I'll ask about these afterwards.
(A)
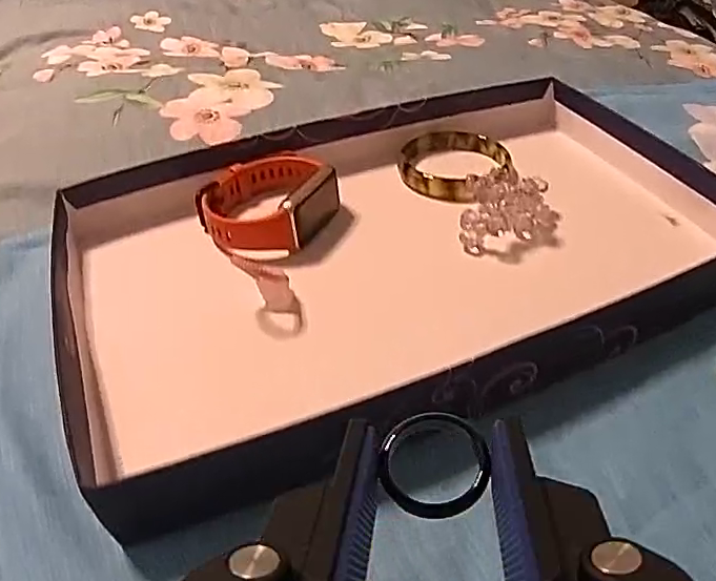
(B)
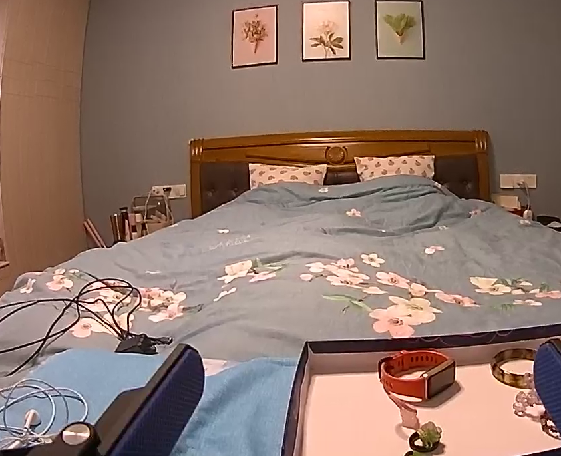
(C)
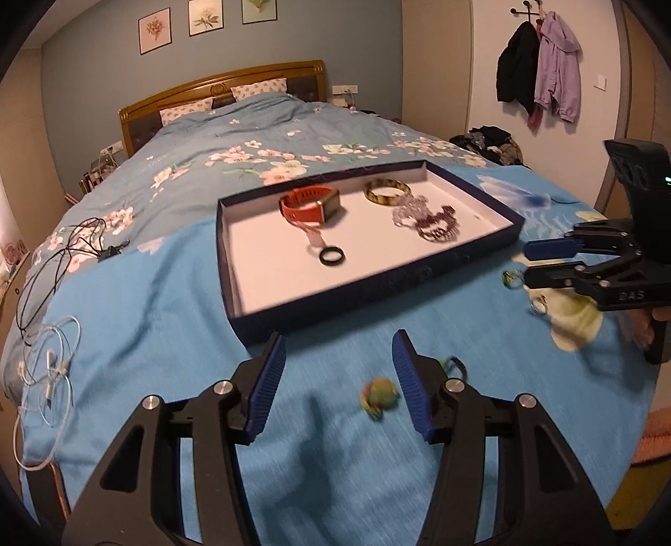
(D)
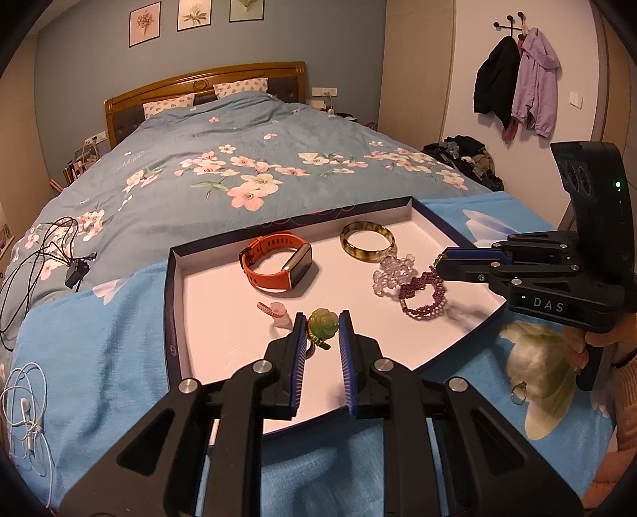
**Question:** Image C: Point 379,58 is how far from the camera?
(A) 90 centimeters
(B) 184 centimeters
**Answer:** (B)

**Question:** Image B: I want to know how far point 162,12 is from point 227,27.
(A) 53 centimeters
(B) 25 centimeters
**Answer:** (A)

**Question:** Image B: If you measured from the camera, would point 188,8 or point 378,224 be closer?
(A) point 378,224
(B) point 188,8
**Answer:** (A)

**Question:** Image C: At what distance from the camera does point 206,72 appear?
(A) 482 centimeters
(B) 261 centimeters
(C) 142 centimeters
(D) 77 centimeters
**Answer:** (C)

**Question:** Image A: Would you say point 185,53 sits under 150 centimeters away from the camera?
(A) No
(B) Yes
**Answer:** (B)

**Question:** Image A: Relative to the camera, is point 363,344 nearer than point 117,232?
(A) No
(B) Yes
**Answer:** (B)

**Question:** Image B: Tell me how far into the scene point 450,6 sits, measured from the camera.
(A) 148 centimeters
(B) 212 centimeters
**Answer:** (B)

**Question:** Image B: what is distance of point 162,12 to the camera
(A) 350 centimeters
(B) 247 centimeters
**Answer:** (B)

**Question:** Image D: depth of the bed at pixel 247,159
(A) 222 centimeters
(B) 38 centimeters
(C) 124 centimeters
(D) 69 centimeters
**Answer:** (D)

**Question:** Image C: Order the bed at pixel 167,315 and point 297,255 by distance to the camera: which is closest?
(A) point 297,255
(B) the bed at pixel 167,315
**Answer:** (B)

